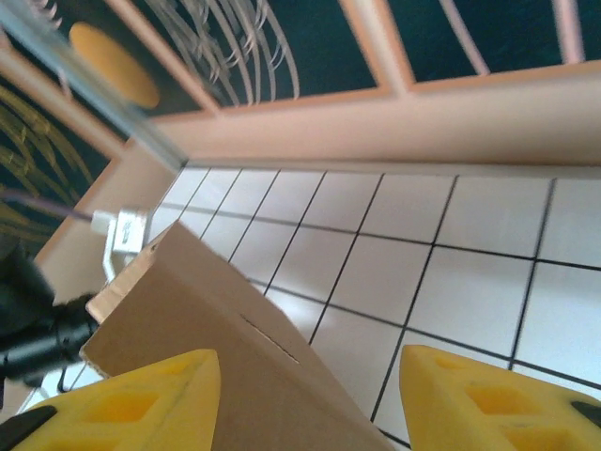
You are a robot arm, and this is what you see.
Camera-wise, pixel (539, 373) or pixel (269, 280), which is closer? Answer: pixel (539, 373)
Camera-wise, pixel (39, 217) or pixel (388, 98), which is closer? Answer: pixel (388, 98)
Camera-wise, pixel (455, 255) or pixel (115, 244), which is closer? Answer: pixel (115, 244)
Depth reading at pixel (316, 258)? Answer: 19.4 inches
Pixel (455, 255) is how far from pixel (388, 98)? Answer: 7.8 inches
